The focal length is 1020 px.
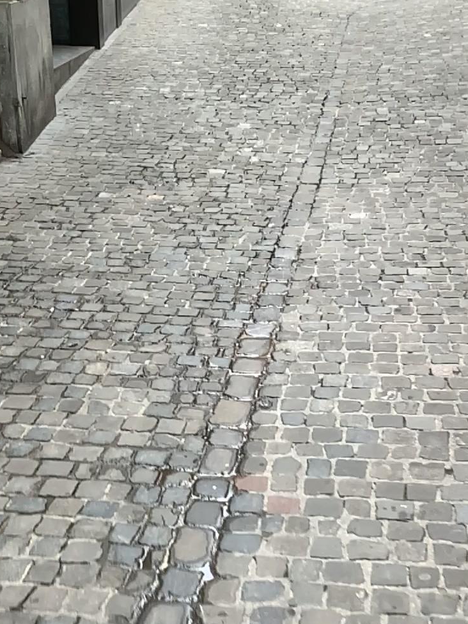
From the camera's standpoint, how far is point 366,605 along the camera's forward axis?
2.42 m

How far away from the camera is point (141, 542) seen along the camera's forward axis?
8.83ft

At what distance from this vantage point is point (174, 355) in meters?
3.83

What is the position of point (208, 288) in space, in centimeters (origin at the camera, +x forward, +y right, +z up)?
(447, -11, 10)

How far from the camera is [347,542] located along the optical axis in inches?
105

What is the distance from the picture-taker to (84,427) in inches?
130

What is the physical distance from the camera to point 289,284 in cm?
451

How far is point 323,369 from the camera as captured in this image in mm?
3703

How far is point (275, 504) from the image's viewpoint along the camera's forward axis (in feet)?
9.40

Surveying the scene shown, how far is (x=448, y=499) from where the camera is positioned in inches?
113
